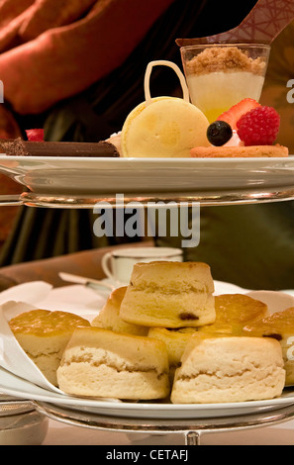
The estimate for the length of the scone at (229, 371) is 5.4 cm.
From one end to the other, the macaron is roughly 4.6 cm.
The physical width of the raspberry comes out to 2.0 cm.
In terms of distance to the camera, between the scone at (229, 371) and the strawberry at (238, 112) the larger belongs to the strawberry.
The width across the glass dessert cup works out to 5.1 cm.
